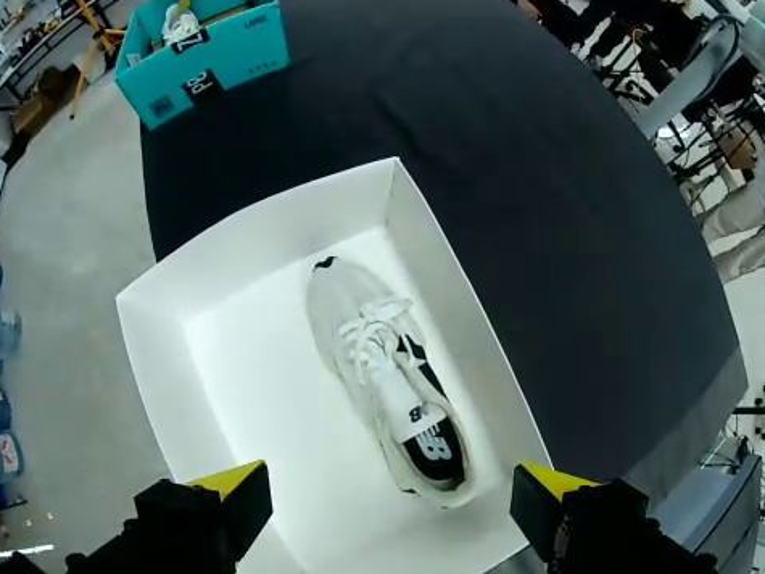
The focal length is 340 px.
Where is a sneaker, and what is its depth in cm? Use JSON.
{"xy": [387, 389], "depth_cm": 30.8}
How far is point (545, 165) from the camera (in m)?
0.466
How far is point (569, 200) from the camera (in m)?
0.461
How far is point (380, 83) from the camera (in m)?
0.461
